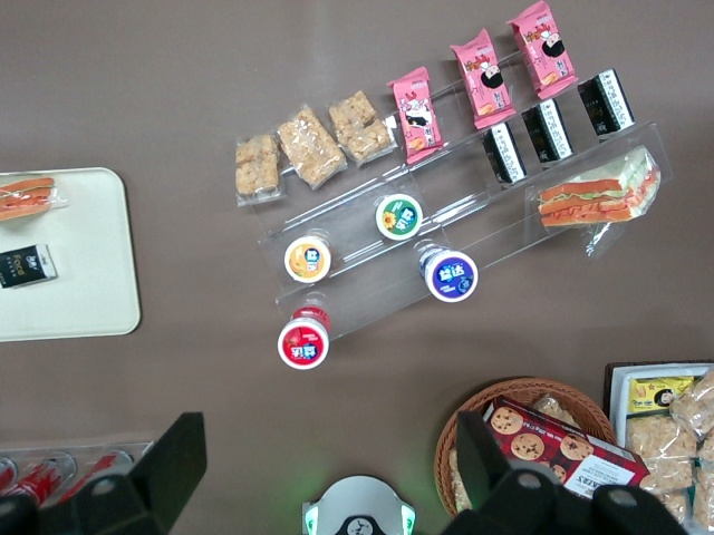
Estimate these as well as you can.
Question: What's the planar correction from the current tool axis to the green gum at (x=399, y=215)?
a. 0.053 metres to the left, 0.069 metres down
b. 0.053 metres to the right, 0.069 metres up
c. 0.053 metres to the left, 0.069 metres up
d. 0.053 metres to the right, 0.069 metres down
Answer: b.

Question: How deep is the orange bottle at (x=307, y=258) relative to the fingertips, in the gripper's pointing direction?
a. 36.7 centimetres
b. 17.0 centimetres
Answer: a.

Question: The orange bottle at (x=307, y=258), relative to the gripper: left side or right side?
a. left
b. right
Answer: a.

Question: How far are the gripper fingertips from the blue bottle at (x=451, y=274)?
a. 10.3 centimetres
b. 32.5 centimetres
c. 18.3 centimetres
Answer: b.

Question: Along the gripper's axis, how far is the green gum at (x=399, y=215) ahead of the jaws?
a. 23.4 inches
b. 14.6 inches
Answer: b.

